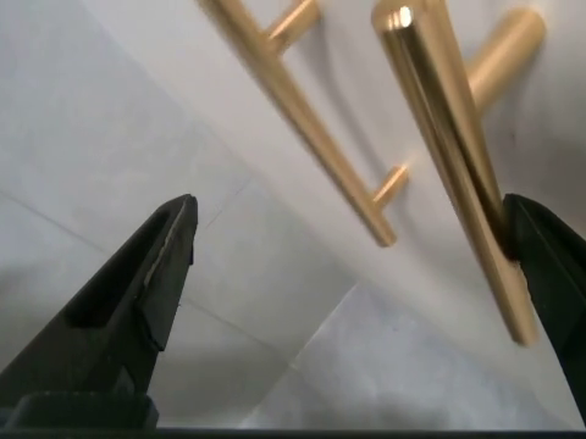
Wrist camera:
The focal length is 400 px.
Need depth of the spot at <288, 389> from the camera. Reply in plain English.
Roughly 84.8 cm.
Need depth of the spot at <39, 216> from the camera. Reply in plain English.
Roughly 48.1 cm.
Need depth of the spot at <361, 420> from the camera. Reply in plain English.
Roughly 72.0 cm.
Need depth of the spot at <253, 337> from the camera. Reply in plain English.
Roughly 74.8 cm.
